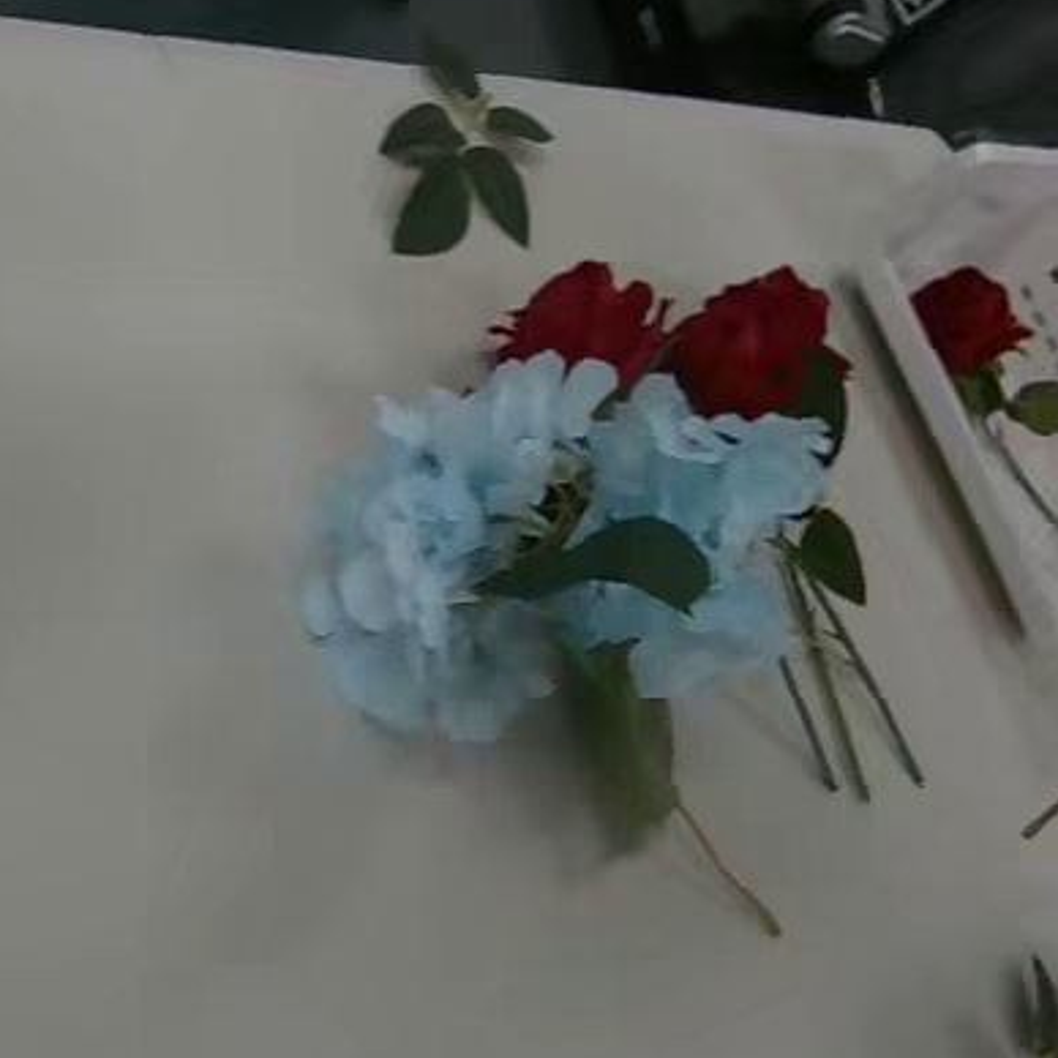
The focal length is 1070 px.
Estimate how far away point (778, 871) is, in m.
0.54
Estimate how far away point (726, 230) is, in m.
0.72
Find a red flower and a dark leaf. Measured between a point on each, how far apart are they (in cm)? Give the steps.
Red flower: pixel (969, 323), depth ≈ 75.8 cm
Dark leaf: pixel (440, 208), depth ≈ 53.9 cm
Offset across the image ≈ 37.6 cm
Depth offset = 75.8 - 53.9 = 21.9 cm
Straight-line distance = sqrt(offset across the image^2 + depth offset^2) = sqrt(37.6^2 + 21.9^2) = 43.5 cm
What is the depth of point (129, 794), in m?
0.35
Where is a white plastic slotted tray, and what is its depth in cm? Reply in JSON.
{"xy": [1040, 224], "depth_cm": 90.1}
